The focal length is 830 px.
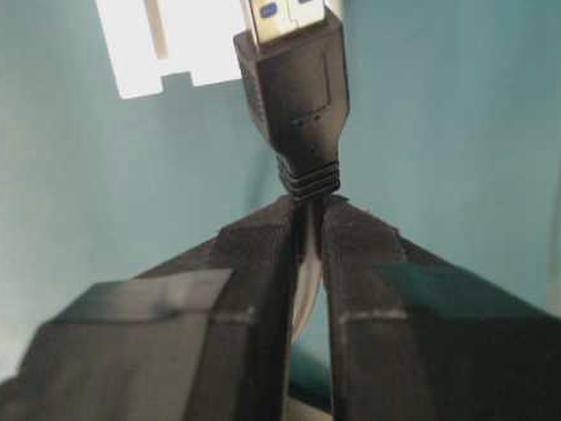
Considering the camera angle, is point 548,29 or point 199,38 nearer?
point 199,38

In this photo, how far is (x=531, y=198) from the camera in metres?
0.290

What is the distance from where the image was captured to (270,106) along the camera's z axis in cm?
12.8

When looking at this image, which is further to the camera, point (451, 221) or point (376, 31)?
point (451, 221)

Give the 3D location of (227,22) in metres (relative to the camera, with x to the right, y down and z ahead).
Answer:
(-0.012, -0.044, 0.196)

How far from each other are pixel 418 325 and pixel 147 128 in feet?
0.543

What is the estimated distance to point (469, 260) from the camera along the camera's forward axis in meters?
0.302

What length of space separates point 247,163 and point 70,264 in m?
0.065

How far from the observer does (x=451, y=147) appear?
0.269m

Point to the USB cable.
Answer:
(295, 66)

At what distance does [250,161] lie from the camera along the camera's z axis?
0.255 meters

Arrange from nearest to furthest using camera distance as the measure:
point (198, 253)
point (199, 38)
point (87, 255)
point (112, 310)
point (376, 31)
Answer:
point (112, 310) < point (198, 253) < point (199, 38) < point (376, 31) < point (87, 255)

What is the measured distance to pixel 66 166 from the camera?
0.245 meters

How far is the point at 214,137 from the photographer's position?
24.7cm

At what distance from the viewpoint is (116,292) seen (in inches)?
4.00

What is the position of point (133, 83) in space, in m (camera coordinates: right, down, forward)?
(-0.035, -0.030, 0.200)

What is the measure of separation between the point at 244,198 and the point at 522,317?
0.176 meters
